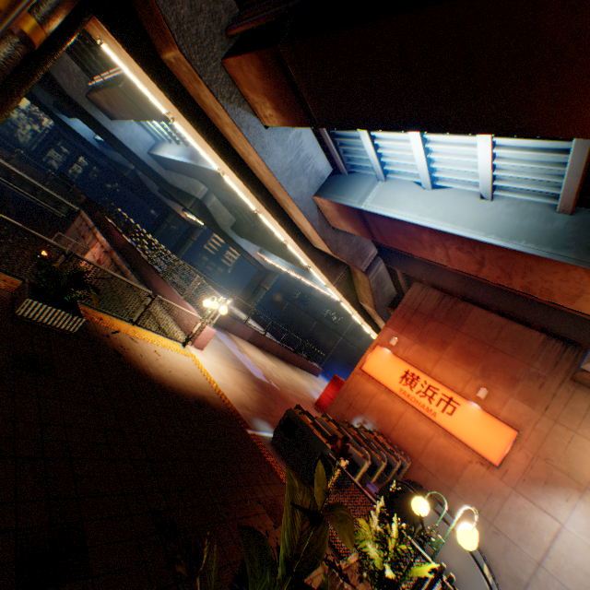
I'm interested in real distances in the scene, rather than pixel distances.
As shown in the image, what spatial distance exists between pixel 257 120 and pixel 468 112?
6.45 m

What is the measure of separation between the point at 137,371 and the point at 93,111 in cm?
2605

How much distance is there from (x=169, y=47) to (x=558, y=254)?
1081 cm

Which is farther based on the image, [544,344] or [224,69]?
[544,344]

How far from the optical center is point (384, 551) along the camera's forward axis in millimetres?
4484

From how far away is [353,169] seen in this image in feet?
37.8

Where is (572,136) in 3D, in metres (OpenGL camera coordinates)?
(4.10, 2.34, -4.37)

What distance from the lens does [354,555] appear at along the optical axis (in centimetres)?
497

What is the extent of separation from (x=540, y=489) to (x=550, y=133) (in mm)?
12220

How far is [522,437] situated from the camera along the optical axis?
1141 centimetres

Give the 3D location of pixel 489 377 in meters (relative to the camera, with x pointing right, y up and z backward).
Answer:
(8.44, -3.57, -12.77)

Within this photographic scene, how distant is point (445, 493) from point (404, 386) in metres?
4.33

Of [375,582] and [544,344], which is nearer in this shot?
[375,582]

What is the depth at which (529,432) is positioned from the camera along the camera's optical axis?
1136cm

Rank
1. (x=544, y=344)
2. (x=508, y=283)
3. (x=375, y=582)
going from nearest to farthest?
(x=375, y=582)
(x=508, y=283)
(x=544, y=344)

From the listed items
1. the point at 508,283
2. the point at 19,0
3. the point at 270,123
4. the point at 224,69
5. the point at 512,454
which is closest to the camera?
the point at 19,0

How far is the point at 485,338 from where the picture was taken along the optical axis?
13492mm

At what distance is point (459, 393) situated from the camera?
13.1 m

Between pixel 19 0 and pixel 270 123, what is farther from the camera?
pixel 270 123

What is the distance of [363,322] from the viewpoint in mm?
22859

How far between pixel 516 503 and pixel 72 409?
46.8ft

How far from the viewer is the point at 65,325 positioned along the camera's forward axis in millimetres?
6176

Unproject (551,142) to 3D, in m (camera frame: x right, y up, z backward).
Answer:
(5.30, 3.15, -6.09)
